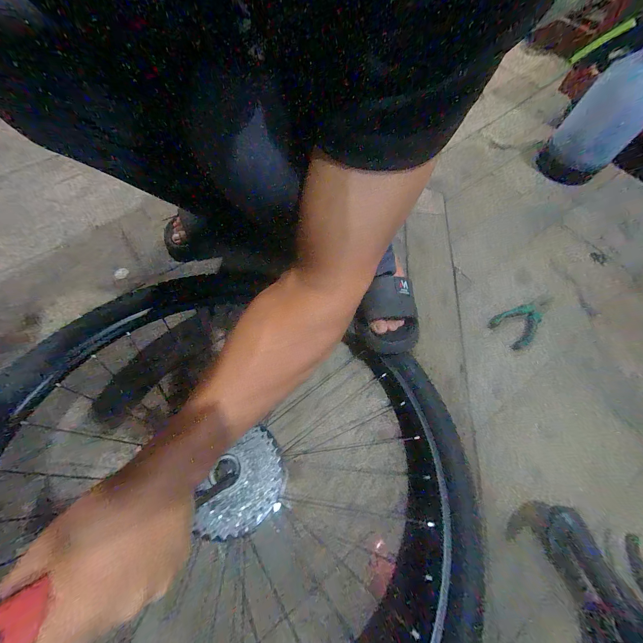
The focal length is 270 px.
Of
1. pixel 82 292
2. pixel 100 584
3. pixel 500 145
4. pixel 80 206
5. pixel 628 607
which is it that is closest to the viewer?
pixel 100 584

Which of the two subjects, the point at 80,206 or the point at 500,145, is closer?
the point at 80,206

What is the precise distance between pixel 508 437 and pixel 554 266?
1.324ft

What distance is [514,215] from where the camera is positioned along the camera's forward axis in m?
0.650

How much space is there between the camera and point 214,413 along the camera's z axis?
210 mm

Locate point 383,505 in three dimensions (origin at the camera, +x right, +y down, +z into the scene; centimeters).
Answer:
(9.6, 28.4, 41.9)

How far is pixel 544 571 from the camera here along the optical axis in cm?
37.7

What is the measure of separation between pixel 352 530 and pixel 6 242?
897 mm

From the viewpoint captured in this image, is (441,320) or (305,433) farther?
(441,320)

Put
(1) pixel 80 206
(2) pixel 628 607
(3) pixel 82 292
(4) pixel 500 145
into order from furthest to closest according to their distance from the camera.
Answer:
(4) pixel 500 145, (1) pixel 80 206, (3) pixel 82 292, (2) pixel 628 607

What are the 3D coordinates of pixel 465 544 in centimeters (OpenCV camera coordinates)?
(18.4, 28.6, 34.8)

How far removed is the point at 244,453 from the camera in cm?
32.5

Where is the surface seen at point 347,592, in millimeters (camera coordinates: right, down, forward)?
(37, 382, 382)

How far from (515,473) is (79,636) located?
0.535 metres

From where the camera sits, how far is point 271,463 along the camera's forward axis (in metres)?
0.346

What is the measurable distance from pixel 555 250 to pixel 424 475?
0.578 meters

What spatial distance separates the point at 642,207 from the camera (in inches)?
24.54

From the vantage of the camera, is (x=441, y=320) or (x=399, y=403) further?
(x=441, y=320)

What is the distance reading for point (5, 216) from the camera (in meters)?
0.624

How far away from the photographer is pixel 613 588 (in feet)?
1.175

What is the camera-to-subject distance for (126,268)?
1.880ft

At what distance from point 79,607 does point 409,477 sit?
1.314 ft

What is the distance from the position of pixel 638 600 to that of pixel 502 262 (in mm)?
559
